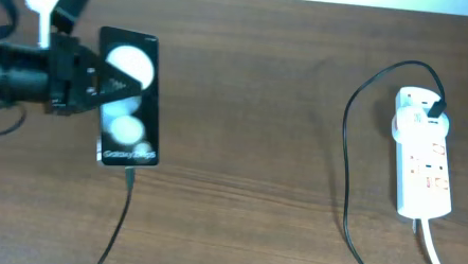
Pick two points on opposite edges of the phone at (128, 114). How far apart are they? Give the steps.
Actual size ≈ 16.2 cm
Endpoints: (128, 31), (128, 165)
Apparent size = 165 - 31 = 134 px
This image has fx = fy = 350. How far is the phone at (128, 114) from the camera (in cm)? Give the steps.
Distance from the camera = focal length × actual size / apparent size = 350 × 16.2 / 134 = 42.3 cm
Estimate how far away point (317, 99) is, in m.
0.565
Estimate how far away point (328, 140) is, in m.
0.531
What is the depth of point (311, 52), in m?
0.609
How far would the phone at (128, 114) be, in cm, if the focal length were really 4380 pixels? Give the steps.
Distance from the camera = focal length × actual size / apparent size = 4380 × 16.2 / 134 = 529.5 cm
